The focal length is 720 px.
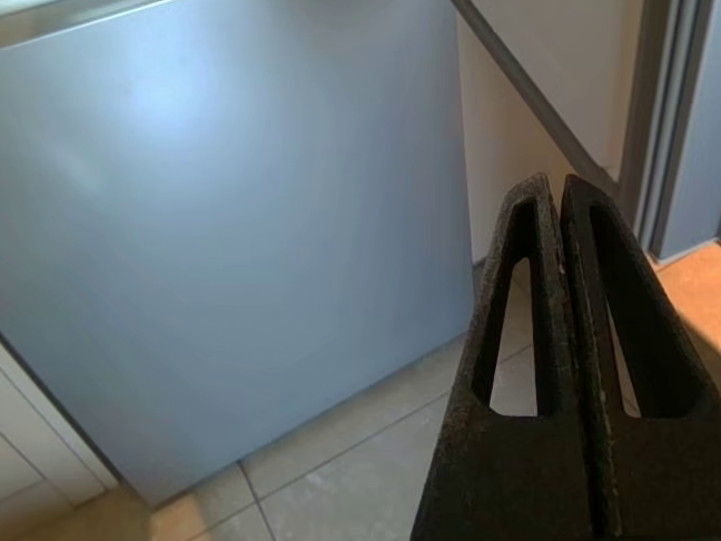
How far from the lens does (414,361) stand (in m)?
1.304

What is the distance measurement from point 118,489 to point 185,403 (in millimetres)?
284

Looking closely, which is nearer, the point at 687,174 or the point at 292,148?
the point at 687,174

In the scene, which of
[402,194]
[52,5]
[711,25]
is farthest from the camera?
[402,194]

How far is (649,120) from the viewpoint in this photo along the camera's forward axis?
0.331 metres

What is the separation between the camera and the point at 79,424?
1.036 metres

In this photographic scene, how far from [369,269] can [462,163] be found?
0.687 feet

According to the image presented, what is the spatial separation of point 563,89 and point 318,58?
0.452 meters

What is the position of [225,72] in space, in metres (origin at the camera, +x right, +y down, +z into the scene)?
(-0.140, -0.212, 0.796)

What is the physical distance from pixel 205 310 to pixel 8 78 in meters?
0.384

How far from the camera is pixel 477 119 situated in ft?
3.504

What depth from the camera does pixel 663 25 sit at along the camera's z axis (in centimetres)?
29.6

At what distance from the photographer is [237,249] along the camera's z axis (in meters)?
0.960

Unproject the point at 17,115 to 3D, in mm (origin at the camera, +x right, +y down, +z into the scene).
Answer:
(-315, -148, 739)

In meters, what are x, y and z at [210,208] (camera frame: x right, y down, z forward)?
(-0.172, -0.076, 0.902)

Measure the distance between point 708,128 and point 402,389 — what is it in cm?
101.7

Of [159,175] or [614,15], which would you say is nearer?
[614,15]

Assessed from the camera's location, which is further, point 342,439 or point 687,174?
point 342,439

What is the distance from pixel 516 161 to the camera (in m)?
1.200

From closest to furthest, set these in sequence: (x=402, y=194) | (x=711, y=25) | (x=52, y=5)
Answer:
1. (x=711, y=25)
2. (x=52, y=5)
3. (x=402, y=194)

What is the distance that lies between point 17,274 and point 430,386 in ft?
2.251

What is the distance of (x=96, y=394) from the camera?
3.325 ft

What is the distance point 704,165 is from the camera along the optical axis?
347 millimetres
